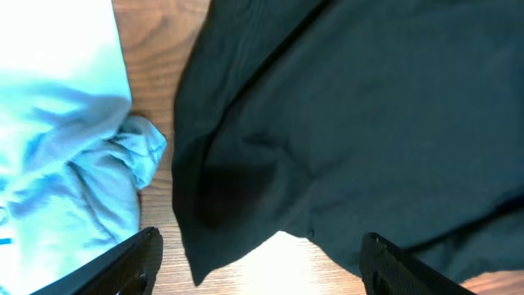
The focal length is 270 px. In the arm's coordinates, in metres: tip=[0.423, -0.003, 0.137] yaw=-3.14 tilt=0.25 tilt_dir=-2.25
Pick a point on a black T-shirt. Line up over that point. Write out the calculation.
Black T-shirt: pixel (350, 102)
Where the gripper would land: (236, 144)
Offset right in the image ≈ 0.102 m
Offset up in the image ≈ 0.036 m
Image right, in the arm's axes = (cos(yaw), sin(yaw)) = (cos(-3.14), sin(-3.14)) = (-1.000, -0.002)
Image up, in the arm's axes = (-sin(yaw), cos(yaw)) = (0.002, -1.000)
Move = offset right * image right + offset up * image up = 0.102 * (-1.000, -0.002) + 0.036 * (0.002, -1.000) = (-0.102, -0.036) m
Target = tip + move = (0.423, -0.003) + (-0.102, -0.036) = (0.321, -0.039) m
Distance to move = sqrt((-0.102)^2 + (-0.036)^2) = 0.108 m
Already lined up (within 0.02 m)? 0.108 >= 0.02, so no
